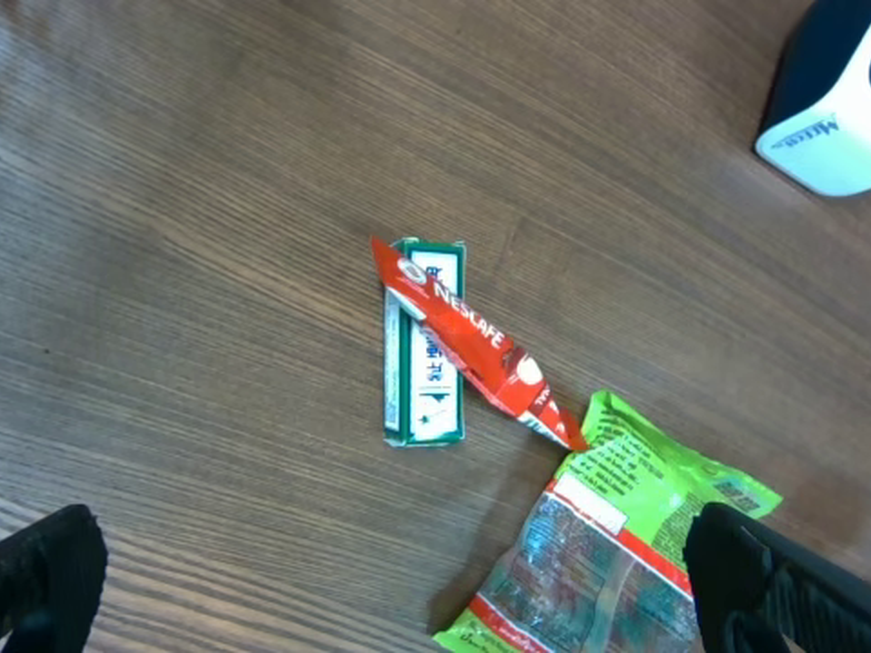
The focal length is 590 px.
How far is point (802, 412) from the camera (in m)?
0.39
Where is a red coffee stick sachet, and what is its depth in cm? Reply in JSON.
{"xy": [472, 345], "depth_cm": 27.8}
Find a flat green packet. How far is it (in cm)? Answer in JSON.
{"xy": [425, 370], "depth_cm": 27.2}
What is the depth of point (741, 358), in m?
0.38
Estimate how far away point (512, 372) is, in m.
0.29
